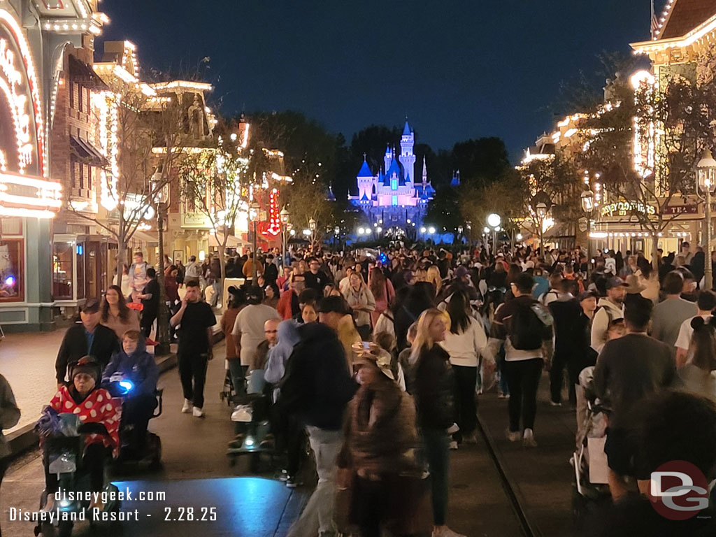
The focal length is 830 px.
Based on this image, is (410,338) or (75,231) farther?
(75,231)

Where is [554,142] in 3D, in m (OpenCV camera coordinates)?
(16.70, -10.75, 70.75)

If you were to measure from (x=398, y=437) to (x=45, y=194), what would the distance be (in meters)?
17.1

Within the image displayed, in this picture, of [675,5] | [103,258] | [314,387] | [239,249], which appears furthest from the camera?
[239,249]

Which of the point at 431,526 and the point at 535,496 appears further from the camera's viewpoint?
the point at 535,496

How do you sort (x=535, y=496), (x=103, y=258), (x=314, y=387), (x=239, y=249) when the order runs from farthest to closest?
(x=239, y=249)
(x=103, y=258)
(x=535, y=496)
(x=314, y=387)

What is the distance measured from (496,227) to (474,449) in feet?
110

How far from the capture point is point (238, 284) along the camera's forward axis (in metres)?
22.1

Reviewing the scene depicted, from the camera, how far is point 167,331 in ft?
56.5

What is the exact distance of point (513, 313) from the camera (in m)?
9.08

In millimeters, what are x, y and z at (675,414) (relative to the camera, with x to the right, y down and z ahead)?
(956, 441, 2500)

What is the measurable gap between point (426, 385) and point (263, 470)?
2.85 meters

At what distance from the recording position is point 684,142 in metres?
24.7

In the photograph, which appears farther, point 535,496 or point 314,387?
point 535,496

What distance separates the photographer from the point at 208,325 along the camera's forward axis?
10.9 meters

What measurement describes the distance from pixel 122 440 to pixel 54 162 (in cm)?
2157

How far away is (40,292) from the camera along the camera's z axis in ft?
70.1

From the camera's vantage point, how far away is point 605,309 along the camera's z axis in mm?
9312

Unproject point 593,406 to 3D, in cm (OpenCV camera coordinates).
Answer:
(162, 95, 571)

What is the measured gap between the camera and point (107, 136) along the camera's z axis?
2977 cm

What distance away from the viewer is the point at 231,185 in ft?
114

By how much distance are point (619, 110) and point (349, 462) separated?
23.3m

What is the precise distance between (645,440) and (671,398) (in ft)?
0.50
